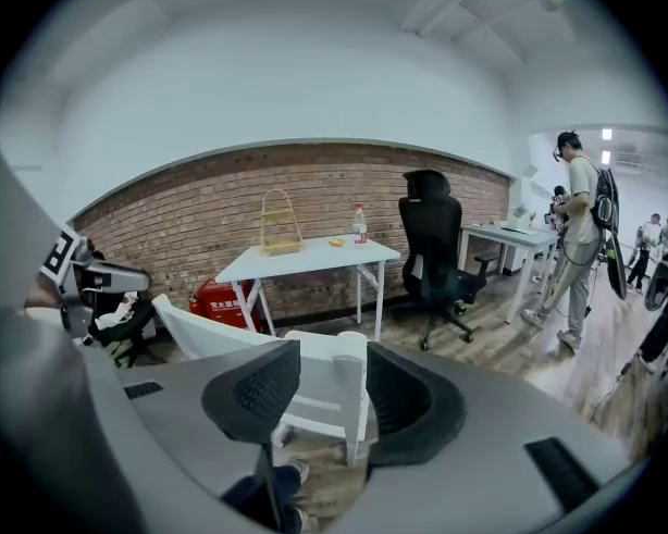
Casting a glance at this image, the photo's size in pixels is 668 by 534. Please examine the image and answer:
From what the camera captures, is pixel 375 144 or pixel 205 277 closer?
pixel 375 144

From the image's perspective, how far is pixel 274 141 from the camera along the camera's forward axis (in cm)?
85.4

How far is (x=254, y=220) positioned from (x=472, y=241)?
2.279 meters

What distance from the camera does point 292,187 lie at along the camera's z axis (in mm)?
1064

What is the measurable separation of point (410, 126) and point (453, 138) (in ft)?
1.563

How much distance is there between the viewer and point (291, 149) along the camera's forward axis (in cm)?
97.4

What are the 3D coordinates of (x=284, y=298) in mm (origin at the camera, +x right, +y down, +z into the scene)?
(-408, 262, 1318)

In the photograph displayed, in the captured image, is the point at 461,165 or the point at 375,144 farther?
the point at 461,165

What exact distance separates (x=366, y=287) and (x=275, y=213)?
0.995 metres

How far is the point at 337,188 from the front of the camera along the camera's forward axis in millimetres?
1133

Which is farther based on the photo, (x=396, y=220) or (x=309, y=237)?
(x=396, y=220)

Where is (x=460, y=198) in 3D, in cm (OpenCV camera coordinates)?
(130.4, -69.4, 138.3)

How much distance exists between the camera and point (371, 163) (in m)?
1.119

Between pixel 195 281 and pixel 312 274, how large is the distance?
3.226 ft

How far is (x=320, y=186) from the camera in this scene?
3.616 feet

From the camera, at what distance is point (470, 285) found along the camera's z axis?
0.907 m

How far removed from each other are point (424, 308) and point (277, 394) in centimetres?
167.9

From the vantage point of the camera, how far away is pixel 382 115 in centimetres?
89.2

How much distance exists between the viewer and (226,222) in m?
1.036

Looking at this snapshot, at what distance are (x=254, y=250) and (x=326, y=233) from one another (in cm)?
53.7

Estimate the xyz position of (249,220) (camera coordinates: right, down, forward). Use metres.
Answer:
(-0.600, -0.332, 1.071)
